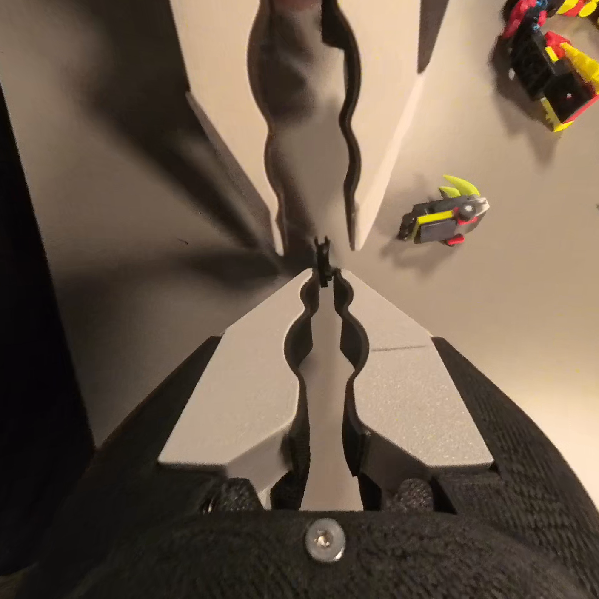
Estimate the true distance between the point at (164, 299) and the point at (410, 238). Tell me briefly.
About 0.117 m.

How far does the point at (164, 299) lie from the point of view of this shot? Tell me briefly.
Close to 0.154 m.

Does the camera see the point at (33, 196) at a greater distance than the point at (405, 101)? Answer yes or no.
Yes.

I want to know how far the point at (463, 143) is from the camera. Tell me briefly.
Approximately 0.171 m.

Estimate how far the point at (33, 196) lies from the point at (464, 262) in the physical scene. Tell me briefly.
Estimated: 0.195 m.

Depth to the point at (464, 262), please. Tell me briefly.
Estimated at 0.164 m.

Taking depth into account, what's the distance between the point at (463, 143) and the point at (517, 85)? Answer in a sentence.
My estimate is 0.049 m.

